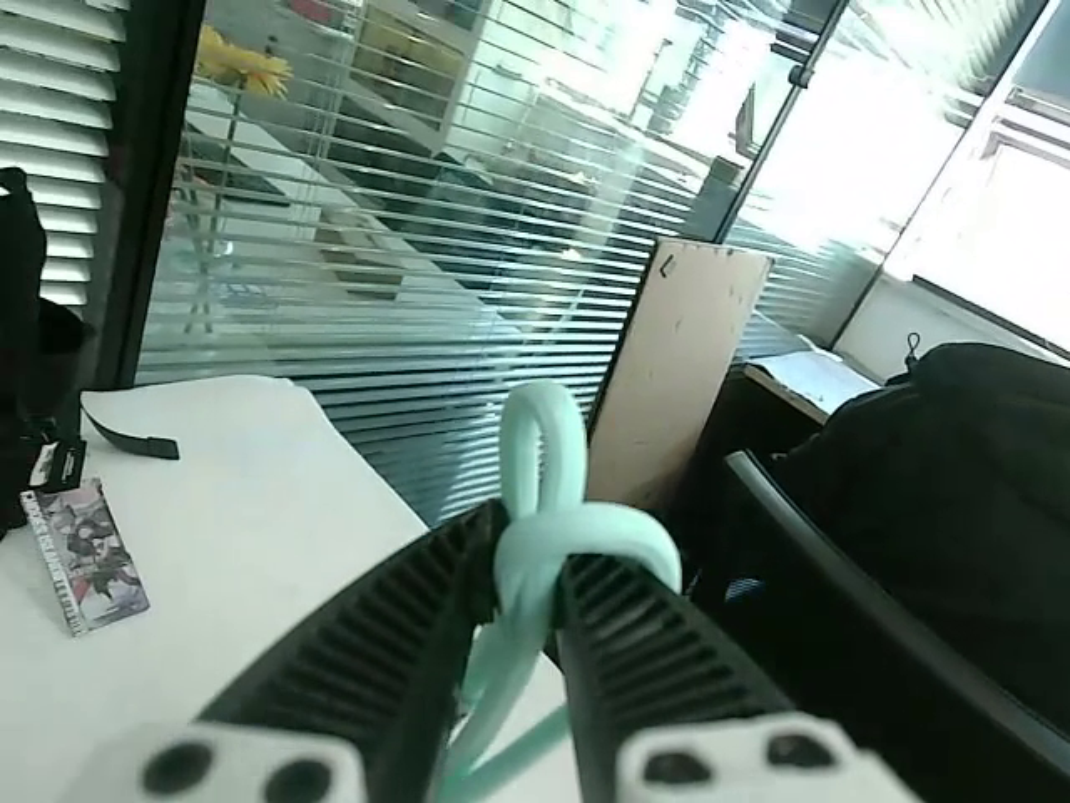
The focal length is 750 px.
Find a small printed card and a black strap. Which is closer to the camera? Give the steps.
Small printed card: pixel (81, 554), depth ≈ 50.6 cm
Black strap: pixel (157, 447), depth ≈ 66.7 cm
Comparison: 50.6 < 66.7
Answer: small printed card
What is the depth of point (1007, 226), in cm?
200.1
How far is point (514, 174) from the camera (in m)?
1.012
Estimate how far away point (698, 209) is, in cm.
133.7
